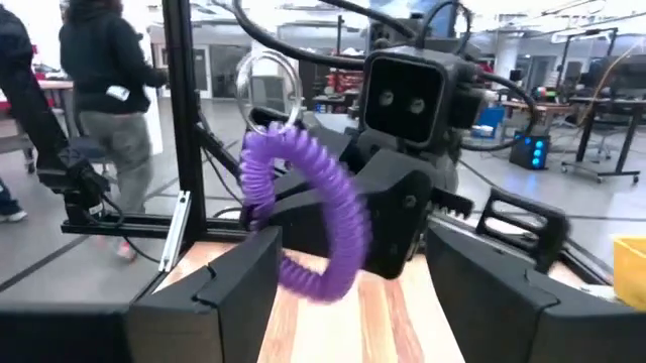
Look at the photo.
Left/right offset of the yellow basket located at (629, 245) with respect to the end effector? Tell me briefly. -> 27.3 cm right.
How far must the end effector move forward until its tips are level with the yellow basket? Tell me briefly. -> About 16.8 cm along the axis.
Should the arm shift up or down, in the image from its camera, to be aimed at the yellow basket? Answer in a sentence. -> Camera frame says down.
